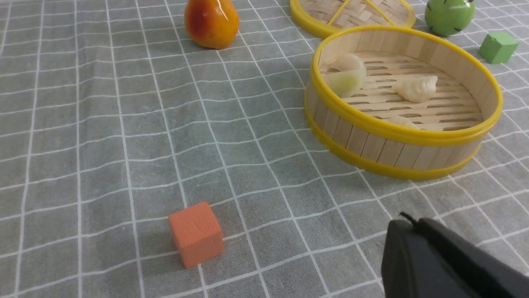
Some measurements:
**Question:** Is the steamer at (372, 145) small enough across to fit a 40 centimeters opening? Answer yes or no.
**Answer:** Yes

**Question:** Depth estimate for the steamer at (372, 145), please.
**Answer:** ~388 millimeters

